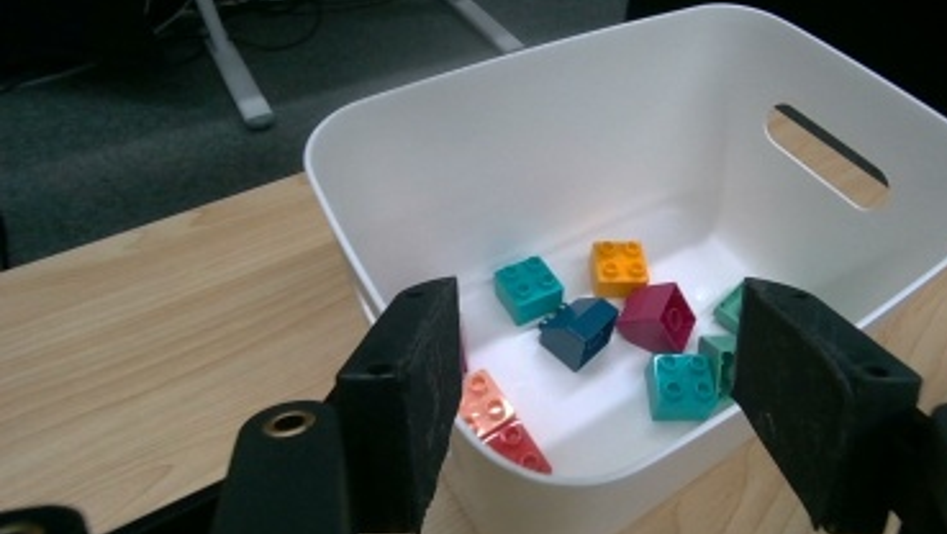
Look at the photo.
Question: Looking at this image, is the dark blue brick at (578, 332) too wide for a gripper whose fingers open to 6.1 centimetres?
1) No
2) Yes
Answer: 1

Question: With the gripper fingers opening to 9 centimetres, is the teal brick at (529, 291) too wide to fit between them?
1) No
2) Yes
Answer: 1

Question: From this view, does the orange brick at (619, 265) appear narrower than 1 centimetre?
1) No
2) Yes
Answer: 1

Question: For horizontal centring in the photo, must the orange brick at (619, 265) travel left or right?
1) right
2) left
Answer: 2

Question: Considering only horizontal position, should the maroon brick at (658, 319) be moved right or left to be centred in the frame?
1) right
2) left
Answer: 2

